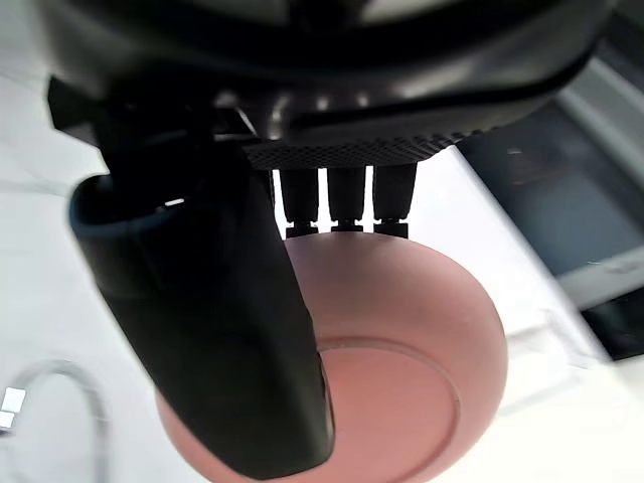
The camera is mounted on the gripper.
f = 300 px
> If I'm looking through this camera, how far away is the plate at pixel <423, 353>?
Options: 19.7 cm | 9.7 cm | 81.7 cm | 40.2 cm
9.7 cm
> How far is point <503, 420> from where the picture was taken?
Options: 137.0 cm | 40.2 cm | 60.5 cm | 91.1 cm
60.5 cm
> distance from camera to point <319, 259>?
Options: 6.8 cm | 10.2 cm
10.2 cm
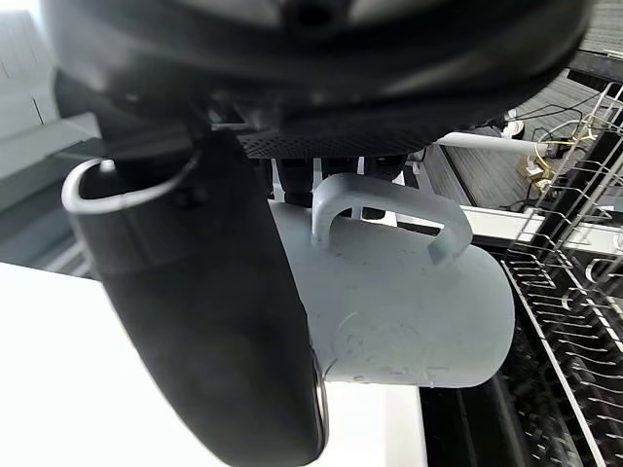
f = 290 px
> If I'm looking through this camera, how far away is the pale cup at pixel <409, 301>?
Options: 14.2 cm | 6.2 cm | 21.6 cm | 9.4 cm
9.4 cm
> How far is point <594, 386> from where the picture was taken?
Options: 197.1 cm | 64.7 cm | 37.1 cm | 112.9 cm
37.1 cm
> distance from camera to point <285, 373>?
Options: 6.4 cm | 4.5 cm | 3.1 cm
6.4 cm
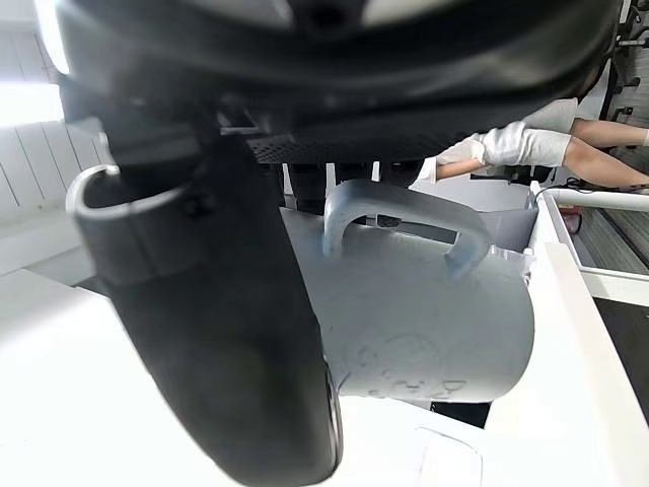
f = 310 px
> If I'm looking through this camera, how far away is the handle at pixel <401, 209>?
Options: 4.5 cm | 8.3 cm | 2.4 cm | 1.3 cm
8.3 cm
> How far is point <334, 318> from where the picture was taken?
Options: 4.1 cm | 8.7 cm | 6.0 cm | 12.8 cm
8.7 cm
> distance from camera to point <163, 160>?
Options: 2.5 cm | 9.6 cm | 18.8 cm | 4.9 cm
4.9 cm
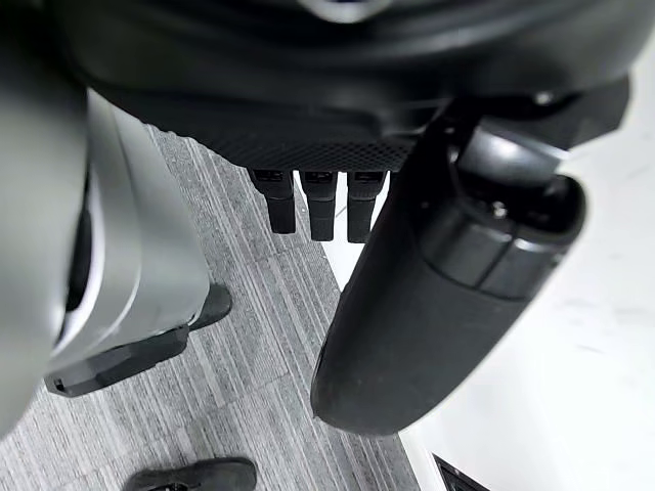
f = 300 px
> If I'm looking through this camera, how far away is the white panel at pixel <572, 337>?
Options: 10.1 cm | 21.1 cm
21.1 cm
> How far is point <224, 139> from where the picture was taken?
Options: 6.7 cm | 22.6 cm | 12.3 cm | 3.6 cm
6.7 cm
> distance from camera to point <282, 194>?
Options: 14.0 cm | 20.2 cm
14.0 cm
